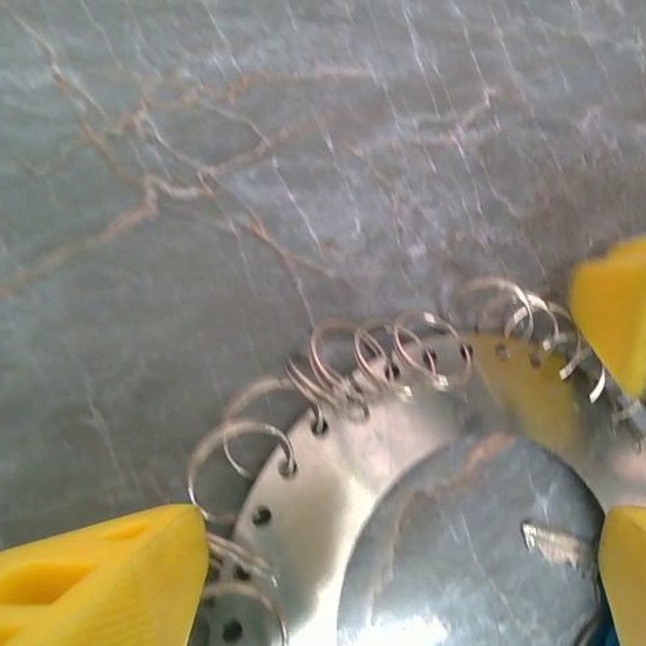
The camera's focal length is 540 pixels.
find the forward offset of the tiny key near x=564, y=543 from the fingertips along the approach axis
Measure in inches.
It's 1.9 inches.

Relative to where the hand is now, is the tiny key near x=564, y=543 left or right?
That's right.

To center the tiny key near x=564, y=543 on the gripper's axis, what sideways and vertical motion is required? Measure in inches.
Move the gripper 1.9 inches right and 2.1 inches down.

